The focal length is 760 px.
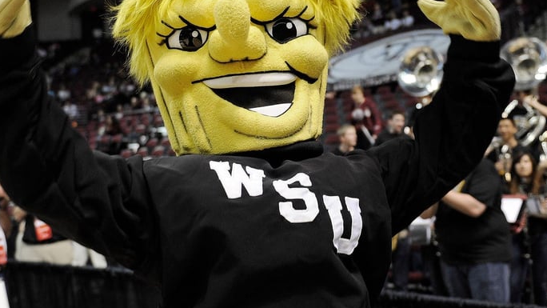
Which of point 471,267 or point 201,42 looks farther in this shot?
point 471,267

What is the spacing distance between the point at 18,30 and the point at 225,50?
0.51 m

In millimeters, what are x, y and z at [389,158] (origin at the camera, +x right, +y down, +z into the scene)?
(305, 13, 2003)

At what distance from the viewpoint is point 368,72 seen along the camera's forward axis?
14.7m

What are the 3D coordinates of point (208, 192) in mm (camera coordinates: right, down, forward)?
(-146, 86, 1721)

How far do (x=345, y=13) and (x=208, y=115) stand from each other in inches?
20.0

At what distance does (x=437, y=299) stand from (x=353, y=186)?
1898 mm

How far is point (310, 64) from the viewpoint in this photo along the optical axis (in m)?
1.91

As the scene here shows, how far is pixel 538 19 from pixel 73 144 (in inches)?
535

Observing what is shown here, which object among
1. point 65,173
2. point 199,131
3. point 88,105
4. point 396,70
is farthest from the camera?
point 88,105

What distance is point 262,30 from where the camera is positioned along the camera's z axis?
1918 millimetres

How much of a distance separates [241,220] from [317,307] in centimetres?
26

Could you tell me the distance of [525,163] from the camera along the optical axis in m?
5.76

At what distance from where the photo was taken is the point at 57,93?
20148 millimetres

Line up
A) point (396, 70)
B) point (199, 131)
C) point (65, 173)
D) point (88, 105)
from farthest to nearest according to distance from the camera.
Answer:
point (88, 105)
point (396, 70)
point (199, 131)
point (65, 173)

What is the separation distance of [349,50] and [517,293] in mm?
10824

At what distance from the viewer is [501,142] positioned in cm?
723

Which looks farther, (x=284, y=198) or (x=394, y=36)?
(x=394, y=36)

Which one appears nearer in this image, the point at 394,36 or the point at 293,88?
the point at 293,88

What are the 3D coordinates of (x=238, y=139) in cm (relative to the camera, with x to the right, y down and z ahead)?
(-8, -3, 184)

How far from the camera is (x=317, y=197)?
176 cm

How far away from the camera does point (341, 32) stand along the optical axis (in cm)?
214

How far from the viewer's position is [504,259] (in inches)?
179
